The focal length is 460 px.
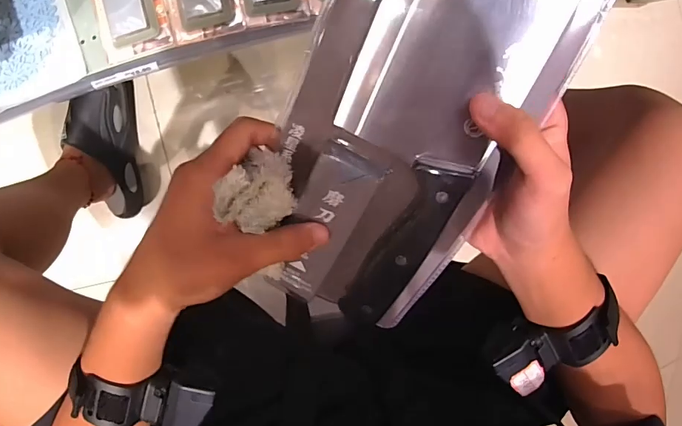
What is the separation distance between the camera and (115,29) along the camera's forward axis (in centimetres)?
46.7

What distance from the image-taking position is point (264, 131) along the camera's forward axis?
257 millimetres

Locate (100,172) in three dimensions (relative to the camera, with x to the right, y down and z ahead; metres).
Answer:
(-0.347, -0.064, 0.596)

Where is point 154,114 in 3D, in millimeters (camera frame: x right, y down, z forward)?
(-297, -164, 682)

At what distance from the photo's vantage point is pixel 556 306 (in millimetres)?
262

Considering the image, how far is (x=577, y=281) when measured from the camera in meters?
0.256

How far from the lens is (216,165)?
0.788ft

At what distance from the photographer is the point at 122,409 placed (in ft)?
0.774

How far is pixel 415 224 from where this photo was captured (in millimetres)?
248

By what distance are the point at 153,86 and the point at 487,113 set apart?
2.023 feet

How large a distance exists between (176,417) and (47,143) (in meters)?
0.622

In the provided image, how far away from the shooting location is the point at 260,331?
39.9 cm

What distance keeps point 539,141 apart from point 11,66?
60.7 cm

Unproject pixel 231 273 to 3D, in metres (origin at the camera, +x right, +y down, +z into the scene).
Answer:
(-0.057, 0.032, 0.234)

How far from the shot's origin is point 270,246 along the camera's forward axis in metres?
0.240

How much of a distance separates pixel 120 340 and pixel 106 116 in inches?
18.59

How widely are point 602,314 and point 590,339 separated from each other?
0.019m
